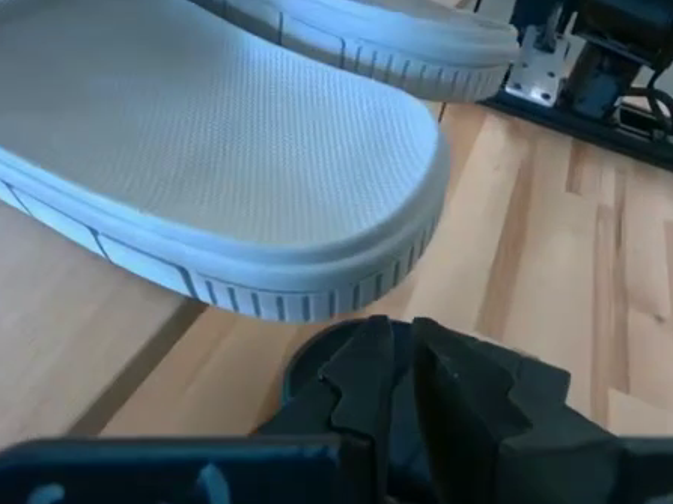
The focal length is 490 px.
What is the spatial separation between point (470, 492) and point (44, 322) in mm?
102

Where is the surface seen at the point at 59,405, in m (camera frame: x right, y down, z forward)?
(-0.059, 0.033, 0.105)

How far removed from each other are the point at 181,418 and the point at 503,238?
0.846 ft

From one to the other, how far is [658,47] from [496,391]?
1.473 feet

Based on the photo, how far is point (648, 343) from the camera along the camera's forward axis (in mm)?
317

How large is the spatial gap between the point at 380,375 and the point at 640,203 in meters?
0.442

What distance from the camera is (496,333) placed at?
309 mm

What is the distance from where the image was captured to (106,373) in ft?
0.363

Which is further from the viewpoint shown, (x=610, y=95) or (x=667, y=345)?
(x=610, y=95)

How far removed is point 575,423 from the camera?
0.198ft

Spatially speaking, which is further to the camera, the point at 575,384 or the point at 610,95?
the point at 610,95

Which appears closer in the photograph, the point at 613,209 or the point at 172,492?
the point at 172,492

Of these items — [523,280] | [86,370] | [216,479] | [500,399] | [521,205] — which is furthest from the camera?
[521,205]

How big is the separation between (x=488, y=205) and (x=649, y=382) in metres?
0.172

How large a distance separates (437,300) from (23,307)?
24.9cm

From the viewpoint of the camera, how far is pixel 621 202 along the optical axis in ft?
1.380

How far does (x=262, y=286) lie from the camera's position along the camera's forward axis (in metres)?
0.112

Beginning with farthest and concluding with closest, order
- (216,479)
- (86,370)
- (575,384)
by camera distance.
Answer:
(575,384)
(86,370)
(216,479)

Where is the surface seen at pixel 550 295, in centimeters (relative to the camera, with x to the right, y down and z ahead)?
(15.1, 3.1, 33.6)

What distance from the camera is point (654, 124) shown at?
47.7 cm

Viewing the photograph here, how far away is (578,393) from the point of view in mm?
285

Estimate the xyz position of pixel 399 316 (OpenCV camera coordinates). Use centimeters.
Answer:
(4.1, 4.1, 30.9)

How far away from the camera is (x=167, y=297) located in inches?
4.97
